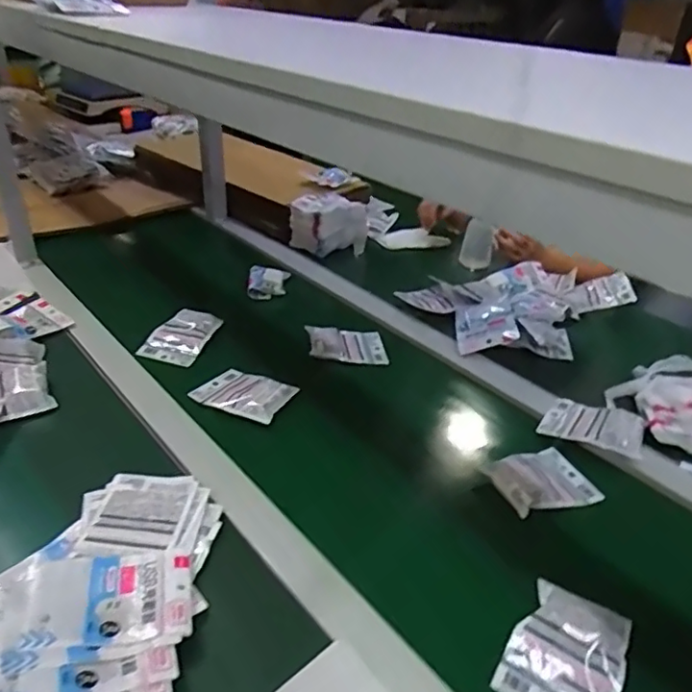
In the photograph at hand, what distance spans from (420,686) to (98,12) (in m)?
0.869

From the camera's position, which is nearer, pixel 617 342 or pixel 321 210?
pixel 321 210

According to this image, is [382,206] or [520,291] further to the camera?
[382,206]

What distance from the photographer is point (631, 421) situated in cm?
80.5

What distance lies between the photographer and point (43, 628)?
19.73 inches

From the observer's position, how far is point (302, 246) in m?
1.268

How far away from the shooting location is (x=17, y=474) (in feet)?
2.665

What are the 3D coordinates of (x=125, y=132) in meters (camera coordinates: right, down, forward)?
(-0.738, -0.715, 1.980)

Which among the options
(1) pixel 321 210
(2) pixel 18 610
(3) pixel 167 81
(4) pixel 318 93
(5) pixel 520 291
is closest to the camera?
(4) pixel 318 93

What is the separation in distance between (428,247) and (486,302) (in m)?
0.326

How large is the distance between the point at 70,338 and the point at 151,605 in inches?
21.78

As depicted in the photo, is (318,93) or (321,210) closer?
(318,93)

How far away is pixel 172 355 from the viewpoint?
0.945 meters

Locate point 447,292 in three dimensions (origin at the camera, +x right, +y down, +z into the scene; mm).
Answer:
(189, -99, 1104)

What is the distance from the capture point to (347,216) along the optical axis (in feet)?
4.166

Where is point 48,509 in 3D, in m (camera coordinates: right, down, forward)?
(-0.429, 0.237, 0.855)

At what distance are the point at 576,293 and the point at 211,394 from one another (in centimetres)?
69.7

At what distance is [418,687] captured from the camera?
1.639ft

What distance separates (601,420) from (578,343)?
1.932 ft

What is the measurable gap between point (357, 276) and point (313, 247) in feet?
0.417

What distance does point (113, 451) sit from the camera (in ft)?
2.865

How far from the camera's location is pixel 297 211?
123.8 centimetres

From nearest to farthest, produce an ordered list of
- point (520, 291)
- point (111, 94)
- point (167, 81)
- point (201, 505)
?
point (201, 505)
point (167, 81)
point (520, 291)
point (111, 94)
